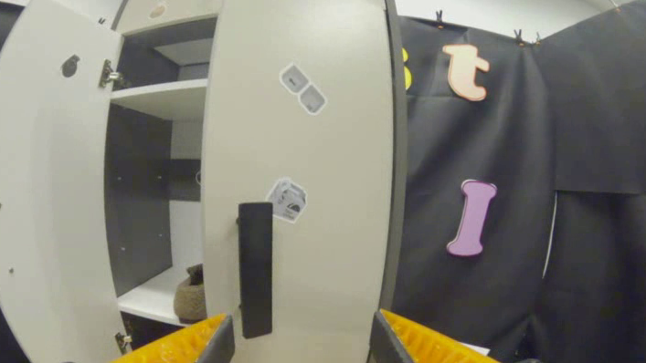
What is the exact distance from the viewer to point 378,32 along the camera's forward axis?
0.392m

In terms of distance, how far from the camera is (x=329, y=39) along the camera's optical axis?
1.167 ft

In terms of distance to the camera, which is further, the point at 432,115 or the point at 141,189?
the point at 432,115

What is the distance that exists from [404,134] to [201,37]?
459mm

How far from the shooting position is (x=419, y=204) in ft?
3.214

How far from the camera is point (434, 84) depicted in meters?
0.997

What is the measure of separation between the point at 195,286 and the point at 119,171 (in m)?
0.297

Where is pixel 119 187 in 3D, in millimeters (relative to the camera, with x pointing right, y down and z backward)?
(-394, 5, -470)

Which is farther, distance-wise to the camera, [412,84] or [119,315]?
[412,84]

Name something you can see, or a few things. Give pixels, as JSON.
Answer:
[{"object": "black bar handle", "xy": [255, 270]}]

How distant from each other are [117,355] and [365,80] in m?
0.701

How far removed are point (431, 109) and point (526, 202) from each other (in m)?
0.545

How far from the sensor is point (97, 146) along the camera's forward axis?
0.391m

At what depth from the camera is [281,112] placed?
325 mm

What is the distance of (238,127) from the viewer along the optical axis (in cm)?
29.9

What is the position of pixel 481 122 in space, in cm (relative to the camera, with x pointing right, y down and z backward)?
(60.2, -26.0, -97.1)

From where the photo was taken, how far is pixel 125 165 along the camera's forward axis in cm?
49.3

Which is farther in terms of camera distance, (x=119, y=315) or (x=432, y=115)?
(x=432, y=115)
